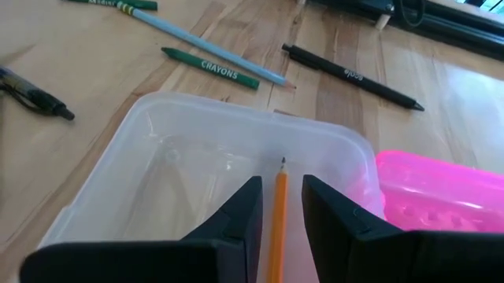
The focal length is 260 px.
(1) How far in the gripper's pointing direction does the blue pencil at (242, 61) lie beyond the fingertips? Round it.
Solution: 14 centimeters
(2) Tell me the along-axis distance from the gripper's tips to the green crayon at (176, 54). Round it.
Solution: 13 centimeters
(3) Calculate the end-effector-frame translation, excluding approach, that aligns the gripper with the orange pencil at (276, 266). Round it.
Solution: left 0 centimeters, down 5 centimeters
(4) Side offset from my fingertips to the blue pencil at (242, 61)? Round it.
Solution: left 2 centimeters
(5) How should I move, left or right, to get my gripper in line with the green crayon at (176, 54)?
Solution: left
(6) Relative to the claw's center line in the wrist camera, how far up or down is the blue pencil at (242, 61)? Round it.
Solution: up 4 centimeters
